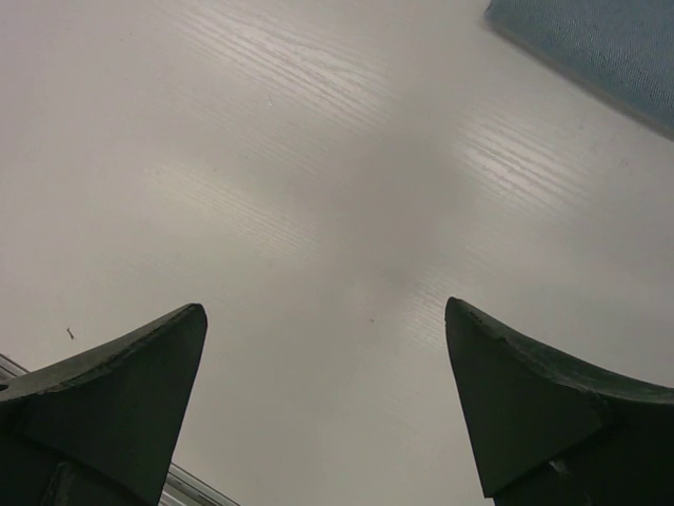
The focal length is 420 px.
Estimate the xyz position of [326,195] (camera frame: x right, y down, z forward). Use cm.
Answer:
(-0.9, -4.3, 29.8)

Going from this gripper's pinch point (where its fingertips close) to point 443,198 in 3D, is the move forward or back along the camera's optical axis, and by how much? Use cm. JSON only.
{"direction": "forward", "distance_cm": 13.1}

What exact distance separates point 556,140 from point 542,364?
0.213 meters

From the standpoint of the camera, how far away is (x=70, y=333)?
0.394 metres

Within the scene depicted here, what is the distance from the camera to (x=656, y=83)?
229 millimetres

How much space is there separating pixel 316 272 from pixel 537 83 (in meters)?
0.192

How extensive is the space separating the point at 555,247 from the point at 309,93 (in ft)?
0.635

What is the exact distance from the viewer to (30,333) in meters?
0.407

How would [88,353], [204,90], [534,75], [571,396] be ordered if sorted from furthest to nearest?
[204,90], [534,75], [88,353], [571,396]

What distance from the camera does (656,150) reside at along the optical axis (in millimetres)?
244

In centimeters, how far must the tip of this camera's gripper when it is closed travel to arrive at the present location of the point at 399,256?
15.7

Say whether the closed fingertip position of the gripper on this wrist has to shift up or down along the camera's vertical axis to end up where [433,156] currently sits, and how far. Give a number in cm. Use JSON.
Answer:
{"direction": "up", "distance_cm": 8.5}

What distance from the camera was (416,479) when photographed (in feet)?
1.118

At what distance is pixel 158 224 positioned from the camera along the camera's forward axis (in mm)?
337

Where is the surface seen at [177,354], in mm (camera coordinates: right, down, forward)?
(-48, 29, 123)

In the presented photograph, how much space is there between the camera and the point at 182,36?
294 millimetres

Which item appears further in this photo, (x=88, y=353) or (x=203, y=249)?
(x=203, y=249)

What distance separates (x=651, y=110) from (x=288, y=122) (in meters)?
0.222

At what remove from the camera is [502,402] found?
98 mm

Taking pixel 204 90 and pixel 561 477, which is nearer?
pixel 561 477

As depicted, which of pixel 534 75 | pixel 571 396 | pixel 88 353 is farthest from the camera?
pixel 534 75

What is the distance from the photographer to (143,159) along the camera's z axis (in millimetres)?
325

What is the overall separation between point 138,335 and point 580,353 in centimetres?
28.4

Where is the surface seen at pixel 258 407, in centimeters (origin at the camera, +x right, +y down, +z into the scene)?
(-7.0, 13.1, 36.0)

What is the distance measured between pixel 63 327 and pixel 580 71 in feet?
1.533

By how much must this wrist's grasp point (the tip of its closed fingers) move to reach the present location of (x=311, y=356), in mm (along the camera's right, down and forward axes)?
(-17, 62, 185)
